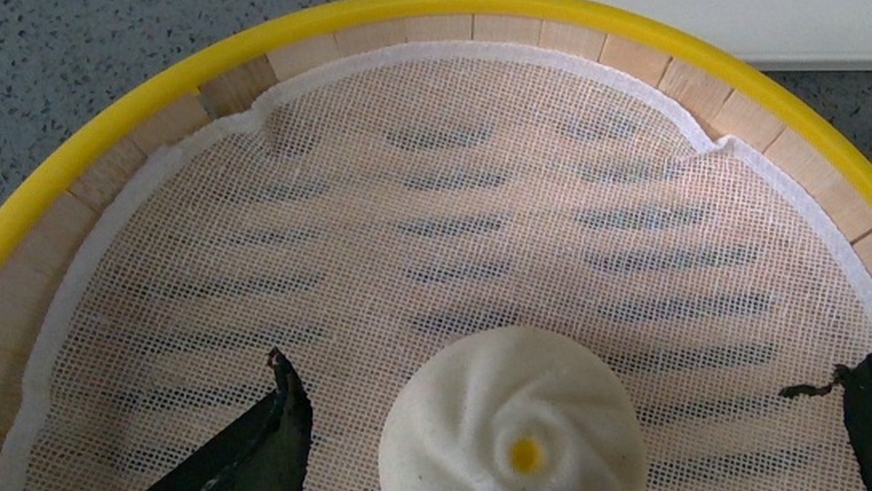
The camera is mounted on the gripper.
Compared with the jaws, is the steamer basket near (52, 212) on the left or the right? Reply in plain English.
In the photo, the steamer basket near (52, 212) is found to the left of the gripper.

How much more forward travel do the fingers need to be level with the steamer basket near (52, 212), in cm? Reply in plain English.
The approach-axis offset between the TCP and the steamer basket near (52, 212) is 4.4 cm.

